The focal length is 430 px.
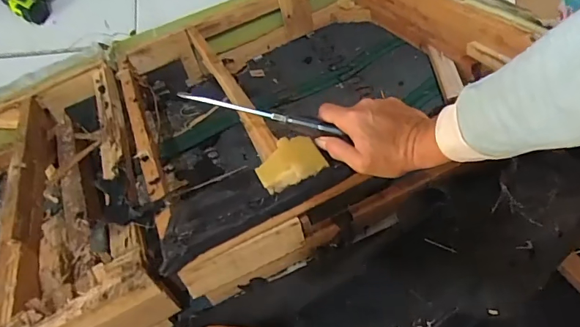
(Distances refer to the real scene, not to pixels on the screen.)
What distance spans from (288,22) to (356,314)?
2.328 feet

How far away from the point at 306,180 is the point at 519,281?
0.849ft

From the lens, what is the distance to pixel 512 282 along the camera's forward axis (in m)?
0.469

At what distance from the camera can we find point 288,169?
19.51 inches

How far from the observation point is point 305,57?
94.5cm

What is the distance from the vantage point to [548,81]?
0.307 m

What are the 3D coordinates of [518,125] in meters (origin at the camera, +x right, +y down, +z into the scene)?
(0.184, -0.030, 0.344)

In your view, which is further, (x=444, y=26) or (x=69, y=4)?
(x=69, y=4)

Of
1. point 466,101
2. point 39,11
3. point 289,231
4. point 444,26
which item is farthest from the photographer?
point 39,11

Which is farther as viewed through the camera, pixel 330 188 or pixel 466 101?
pixel 330 188

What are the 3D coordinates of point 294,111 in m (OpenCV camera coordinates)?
(0.008, -0.107, 0.870)

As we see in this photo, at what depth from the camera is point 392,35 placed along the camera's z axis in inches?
36.62

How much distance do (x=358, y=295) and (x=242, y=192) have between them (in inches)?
6.97

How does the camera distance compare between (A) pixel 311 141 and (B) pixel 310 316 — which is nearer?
(B) pixel 310 316

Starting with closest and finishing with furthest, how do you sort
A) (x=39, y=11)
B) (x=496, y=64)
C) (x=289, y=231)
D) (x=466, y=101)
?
1. (x=466, y=101)
2. (x=289, y=231)
3. (x=496, y=64)
4. (x=39, y=11)

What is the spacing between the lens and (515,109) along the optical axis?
33.6 centimetres

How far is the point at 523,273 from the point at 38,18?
112.7cm

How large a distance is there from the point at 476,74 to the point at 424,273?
410mm

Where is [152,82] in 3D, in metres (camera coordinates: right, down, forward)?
(-0.292, -0.172, 0.908)

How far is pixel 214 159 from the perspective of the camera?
826 millimetres

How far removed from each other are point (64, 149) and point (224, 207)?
1.519 ft

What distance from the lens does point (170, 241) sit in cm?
46.3

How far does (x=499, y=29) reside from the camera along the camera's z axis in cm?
66.0
